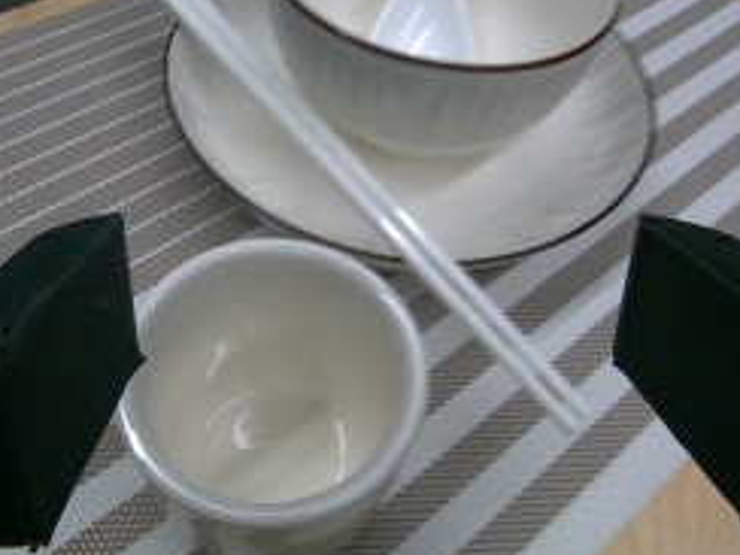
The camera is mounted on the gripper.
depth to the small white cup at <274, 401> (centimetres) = 20.2
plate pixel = <574, 156>
